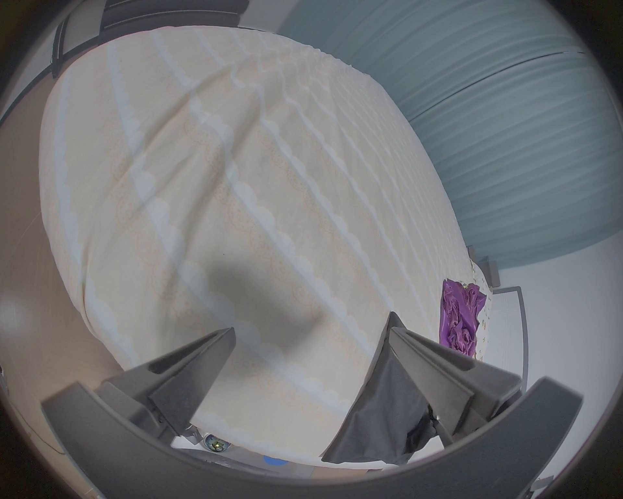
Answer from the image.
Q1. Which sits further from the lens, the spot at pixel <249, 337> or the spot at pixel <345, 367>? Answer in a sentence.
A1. I'd go with the spot at pixel <345, 367>.

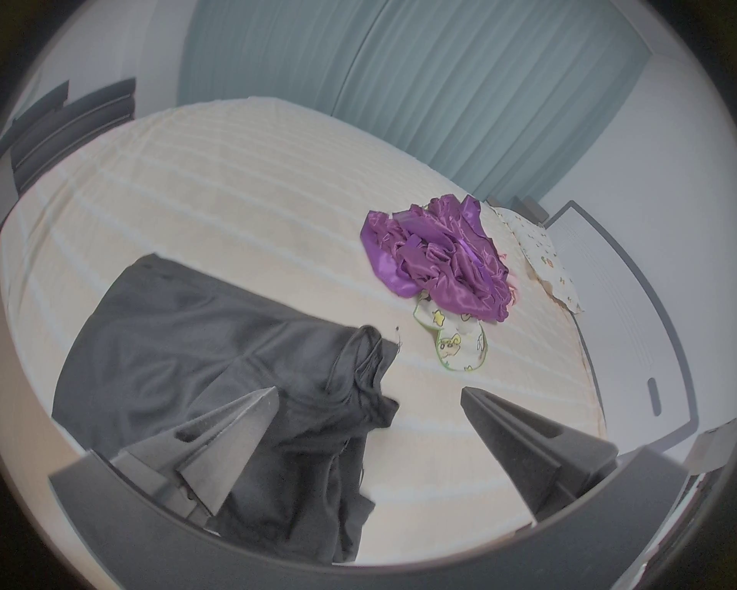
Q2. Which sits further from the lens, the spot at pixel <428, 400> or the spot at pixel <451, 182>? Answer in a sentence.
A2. I'd go with the spot at pixel <451, 182>.

